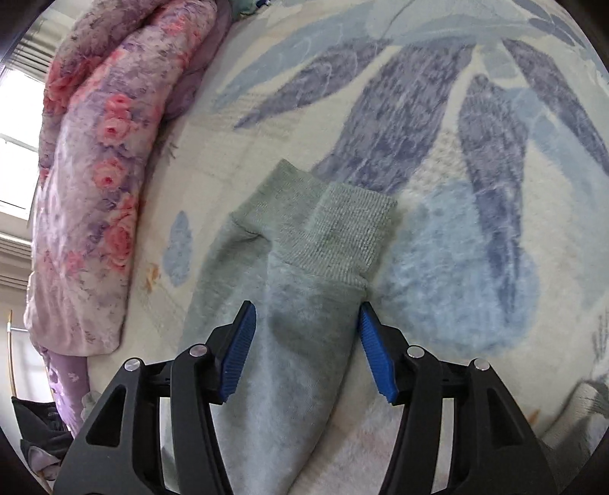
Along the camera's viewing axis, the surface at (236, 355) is 8.7 cm out.
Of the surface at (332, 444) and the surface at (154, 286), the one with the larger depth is the surface at (154, 286).
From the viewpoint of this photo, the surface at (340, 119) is 16.5 cm away.
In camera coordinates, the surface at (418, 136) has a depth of 13.5 cm.
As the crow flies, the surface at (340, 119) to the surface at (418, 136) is 6.3 cm.
